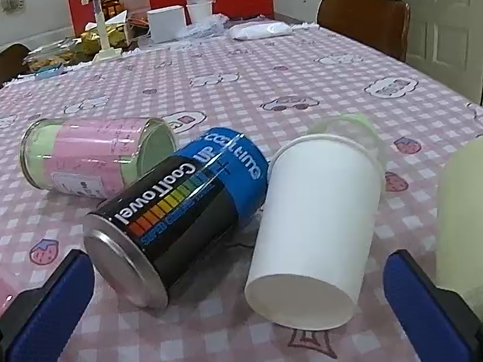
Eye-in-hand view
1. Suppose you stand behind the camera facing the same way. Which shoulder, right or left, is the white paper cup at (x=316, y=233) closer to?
Right.
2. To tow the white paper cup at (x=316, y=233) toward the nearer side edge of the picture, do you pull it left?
No.
